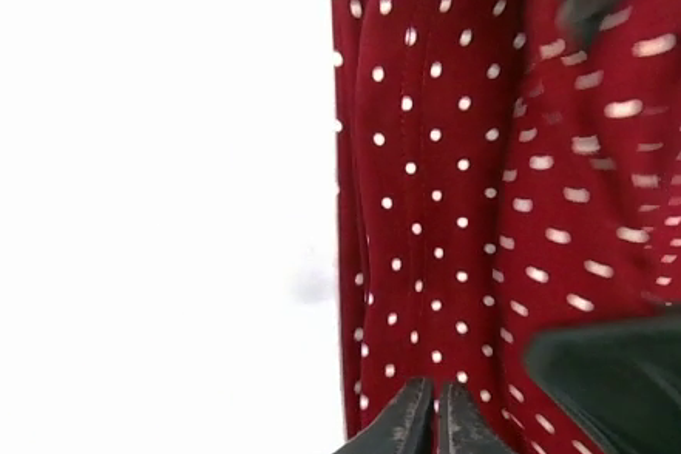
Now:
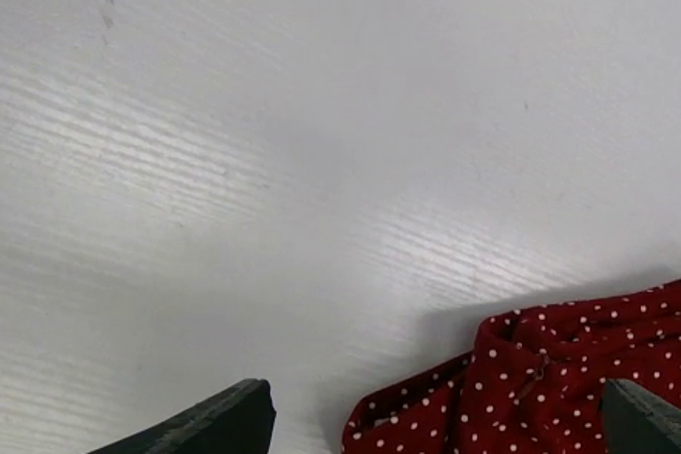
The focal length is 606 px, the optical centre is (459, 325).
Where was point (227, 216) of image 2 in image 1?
out of view
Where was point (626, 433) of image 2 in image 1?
on the gripper
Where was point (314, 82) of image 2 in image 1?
out of view
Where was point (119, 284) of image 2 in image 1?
out of view
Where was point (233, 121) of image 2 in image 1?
out of view
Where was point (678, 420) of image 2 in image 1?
on the gripper
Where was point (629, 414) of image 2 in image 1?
on the gripper
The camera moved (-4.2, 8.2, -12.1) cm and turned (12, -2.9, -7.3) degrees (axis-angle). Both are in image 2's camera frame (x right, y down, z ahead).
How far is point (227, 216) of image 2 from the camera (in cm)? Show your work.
Match in image 1: out of view, so can't triangulate
Depth by eye ≈ 24.9 cm
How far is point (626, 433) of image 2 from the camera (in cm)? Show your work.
Match in image 1: it moves with the camera, so can't triangulate
Depth by eye ≈ 13.3 cm
